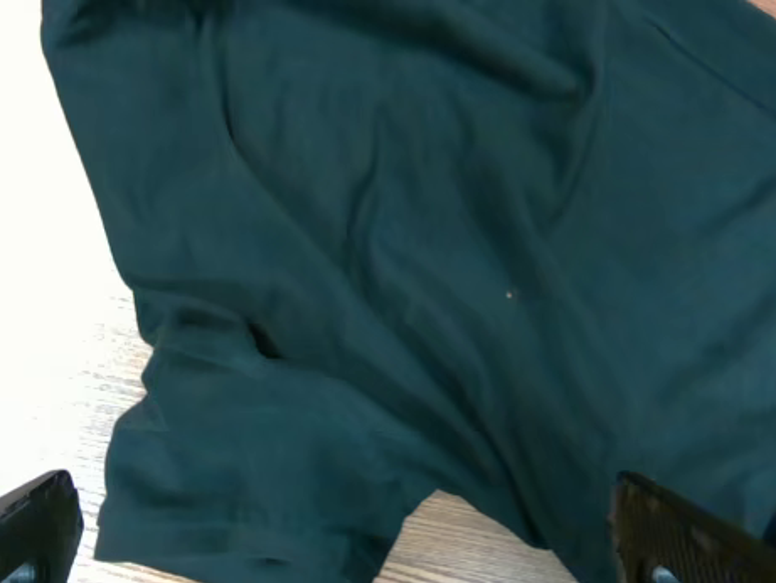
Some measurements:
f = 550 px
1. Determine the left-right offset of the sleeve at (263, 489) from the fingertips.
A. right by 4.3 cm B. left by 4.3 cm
B
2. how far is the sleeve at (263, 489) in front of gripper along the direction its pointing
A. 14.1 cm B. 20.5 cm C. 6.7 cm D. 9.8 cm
A
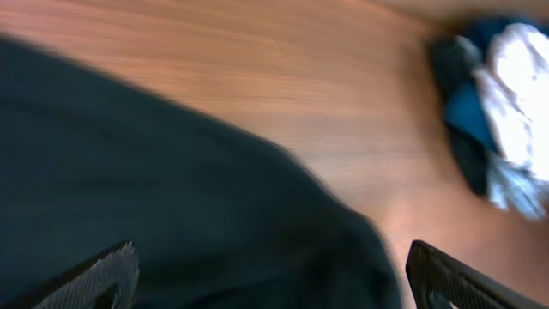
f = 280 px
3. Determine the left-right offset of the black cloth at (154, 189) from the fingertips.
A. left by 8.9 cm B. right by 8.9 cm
A
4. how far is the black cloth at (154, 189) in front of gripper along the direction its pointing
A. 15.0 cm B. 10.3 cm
B
